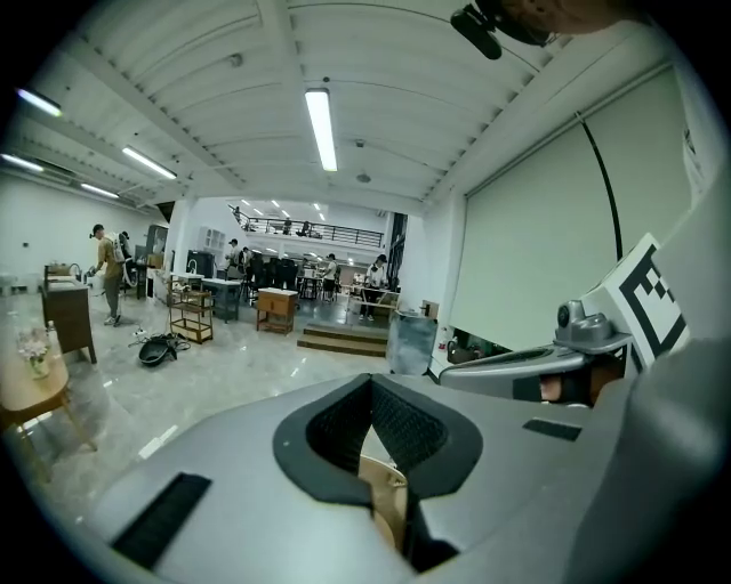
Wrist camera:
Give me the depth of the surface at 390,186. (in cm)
270 cm
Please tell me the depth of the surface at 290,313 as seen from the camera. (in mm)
2846 mm
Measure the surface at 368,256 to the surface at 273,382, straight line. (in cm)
382 cm
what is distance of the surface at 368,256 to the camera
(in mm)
4661 mm
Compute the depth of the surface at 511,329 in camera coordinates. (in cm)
120 cm
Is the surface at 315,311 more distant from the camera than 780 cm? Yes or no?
no
